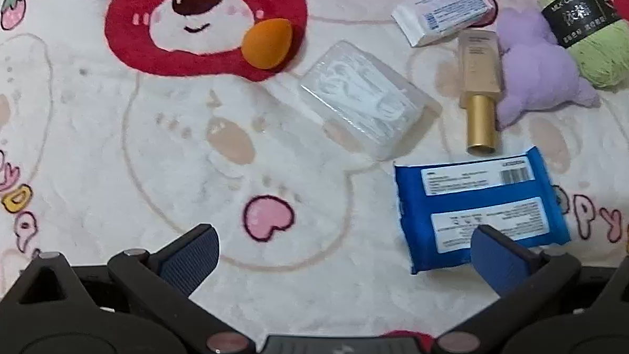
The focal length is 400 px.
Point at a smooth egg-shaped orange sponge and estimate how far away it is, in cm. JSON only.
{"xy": [267, 43], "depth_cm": 32.7}
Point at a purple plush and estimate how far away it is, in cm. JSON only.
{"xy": [543, 78], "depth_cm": 30.3}
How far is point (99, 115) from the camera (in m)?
0.328
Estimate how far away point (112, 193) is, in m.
0.305
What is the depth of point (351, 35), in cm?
35.6
